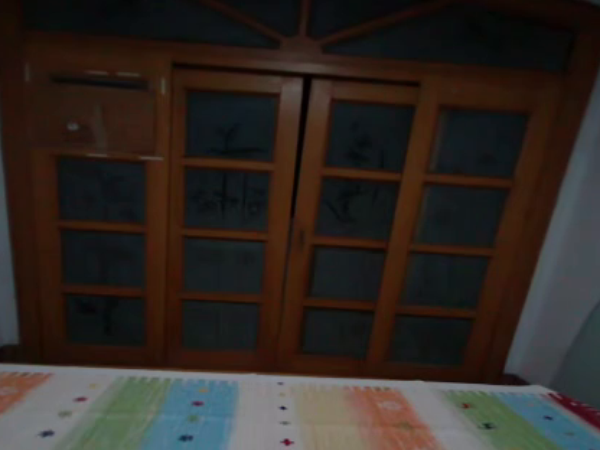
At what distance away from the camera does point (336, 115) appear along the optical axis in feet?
7.219

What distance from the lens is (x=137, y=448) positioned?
1.777 ft

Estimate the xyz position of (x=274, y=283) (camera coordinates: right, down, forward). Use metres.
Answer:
(-0.132, 0.417, 2.329)

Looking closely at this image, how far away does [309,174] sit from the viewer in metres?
2.246

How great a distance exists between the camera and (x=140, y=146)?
211.2 centimetres

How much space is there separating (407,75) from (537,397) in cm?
182.4

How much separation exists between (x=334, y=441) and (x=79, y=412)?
41.0 centimetres

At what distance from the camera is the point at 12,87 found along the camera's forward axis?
6.832ft

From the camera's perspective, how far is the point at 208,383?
0.796 meters

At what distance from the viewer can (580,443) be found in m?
0.659

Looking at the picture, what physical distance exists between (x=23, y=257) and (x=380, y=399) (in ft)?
6.970

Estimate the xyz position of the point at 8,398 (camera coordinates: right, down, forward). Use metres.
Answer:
(-0.489, 0.381, 0.671)

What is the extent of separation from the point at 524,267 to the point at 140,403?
219.9cm

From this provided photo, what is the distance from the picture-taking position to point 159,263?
2.251 m

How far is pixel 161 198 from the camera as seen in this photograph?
2209 mm

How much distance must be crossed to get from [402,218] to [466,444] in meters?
1.727

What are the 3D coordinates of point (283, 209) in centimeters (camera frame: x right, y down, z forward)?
(-8.3, -8.1, 227.7)
